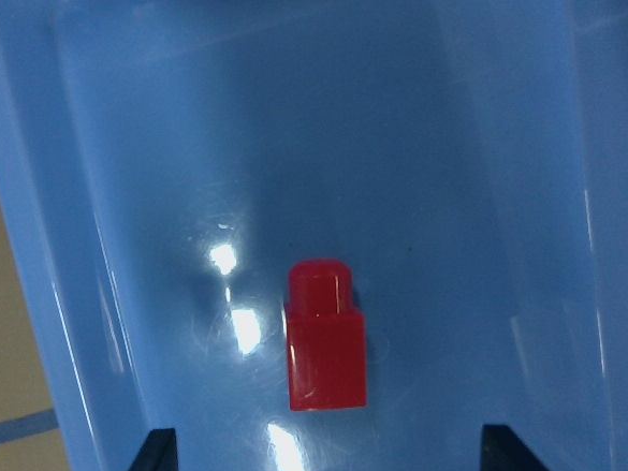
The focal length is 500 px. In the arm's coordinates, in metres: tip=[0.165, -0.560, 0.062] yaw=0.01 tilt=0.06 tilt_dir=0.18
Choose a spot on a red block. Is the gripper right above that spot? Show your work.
Red block: at (326, 348)
Going straight down, the gripper lands at: (314, 395)
Error right in the image ≈ 0.005 m
Error up in the image ≈ 0.019 m
Image right, in the arm's axes = (cos(yaw), sin(yaw)) = (cos(0.01), sin(0.01)) = (1.000, 0.010)
Image up, in the arm's axes = (-sin(yaw), cos(yaw)) = (-0.010, 1.000)
Move = error right * image right + error up * image up = 0.005 * (1.000, 0.010) + 0.019 * (-0.010, 1.000) = (0.005, 0.019) m
Target = tip + move = (0.165, -0.560) + (0.005, 0.019) = (0.170, -0.541) m
Length of the move = sqrt(0.005^2 + 0.019^2) = 0.01965 m
Lined up (within 0.02 m)? 0.01965 < 0.02, so yes
